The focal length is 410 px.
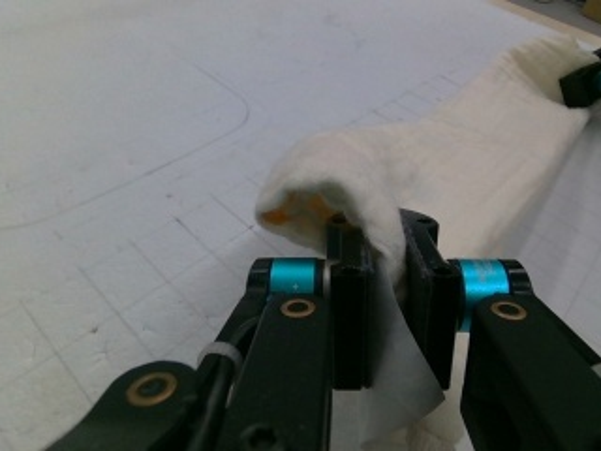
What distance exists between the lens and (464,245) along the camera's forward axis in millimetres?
169

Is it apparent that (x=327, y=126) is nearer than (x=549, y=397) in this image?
No

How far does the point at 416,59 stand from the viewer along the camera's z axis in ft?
0.985

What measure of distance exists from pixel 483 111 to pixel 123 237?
0.679 feet

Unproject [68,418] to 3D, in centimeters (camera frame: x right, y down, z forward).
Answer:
(-6.6, 5.5, 12.3)

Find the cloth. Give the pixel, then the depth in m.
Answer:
(429, 170), 0.199 m

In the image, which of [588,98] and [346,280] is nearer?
[346,280]

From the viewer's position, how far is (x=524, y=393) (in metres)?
0.055

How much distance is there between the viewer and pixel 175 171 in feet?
0.643

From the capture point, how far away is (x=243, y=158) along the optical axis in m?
0.206

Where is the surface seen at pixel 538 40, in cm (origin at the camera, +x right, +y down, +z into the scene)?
(15.9, -12.5, 25.8)

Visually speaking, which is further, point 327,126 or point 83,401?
point 327,126

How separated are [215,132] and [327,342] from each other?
17.5cm

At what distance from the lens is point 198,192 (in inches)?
7.41

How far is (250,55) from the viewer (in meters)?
0.280

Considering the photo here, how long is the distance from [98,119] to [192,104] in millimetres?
48

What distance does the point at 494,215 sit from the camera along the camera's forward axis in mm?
183

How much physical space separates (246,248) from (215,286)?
21mm
